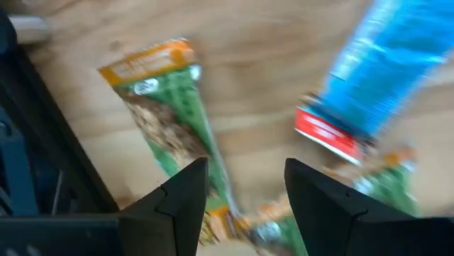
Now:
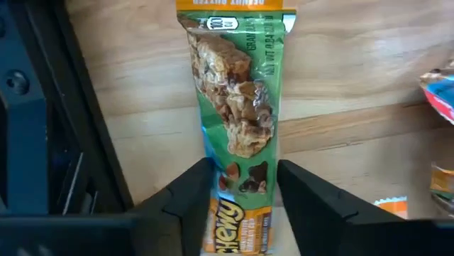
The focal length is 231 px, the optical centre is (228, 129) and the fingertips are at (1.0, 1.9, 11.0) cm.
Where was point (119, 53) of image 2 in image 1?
[79, 91]
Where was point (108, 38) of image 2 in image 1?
[68, 79]
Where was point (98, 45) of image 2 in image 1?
[62, 85]
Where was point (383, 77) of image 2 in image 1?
[282, 96]
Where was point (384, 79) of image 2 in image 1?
[283, 97]
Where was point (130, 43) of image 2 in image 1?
[84, 83]
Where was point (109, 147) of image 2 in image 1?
[86, 161]
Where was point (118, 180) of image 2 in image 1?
[97, 185]
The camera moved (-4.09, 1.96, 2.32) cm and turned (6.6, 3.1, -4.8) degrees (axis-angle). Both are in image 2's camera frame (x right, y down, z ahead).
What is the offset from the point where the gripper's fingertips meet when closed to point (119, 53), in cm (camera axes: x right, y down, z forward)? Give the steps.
Same point in image 1: (79, 91)
Lens distortion: small
Without the rotation = (79, 91) rotated by (-6.6, -3.1, 4.8) degrees = (66, 104)
Shift in x = 66 − 119 = -53 px
Pixels from centre = 66 − 228 = -162 px
Depth = (focal length × move right − pixels from centre × move ahead) / shift = (231 × (-4.09) − (-162) × 2.32) / (-53) = (-944.79 − (-375.84)) / (-53) = -568.95 / (-53) = 10.7 cm
Right of the camera = (x − centre x) × depth / focal length = (119 − 228) × 10.7 / 231 = -5.0 cm
Down from the camera = (y − centre y) × depth / focal length = (53 − 129) × 10.7 / 231 = -3.5 cm
Offset = (right, down, depth) − fingertips = (-5.0, -3.5, 10.7) − (1.0, 1.9, 11.0) = (-6.0, -5.4, -0.3) cm
Between the fingers? no
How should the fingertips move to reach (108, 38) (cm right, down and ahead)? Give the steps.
Same point in image 1: (68, 79)
Lens distortion: small
Without the rotation = (68, 79) rotated by (-6.6, -3.1, 4.8) degrees = (56, 91)
Shift in y = 91 − 38 = 53 px
Pixels from centre = 91 − 129 = -38 px
Depth = (focal length × move down − pixels from centre × move ahead) / shift = (231 × 1.96 − (-38) × 2.32) / 53 = (452.76 − (-88.16)) / 53 = 540.92 / 53 = 10.2 cm
Right of the camera = (x − centre x) × depth / focal length = (108 − 228) × 10.2 / 231 = -5.3 cm
Down from the camera = (y − centre y) × depth / focal length = (38 − 129) × 10.2 / 231 = -4.0 cm
Offset = (right, down, depth) − fingertips = (-5.3, -4.0, 10.2) − (1.0, 1.9, 11.0) = (-6.3, -5.9, -0.8) cm
Between the fingers? no
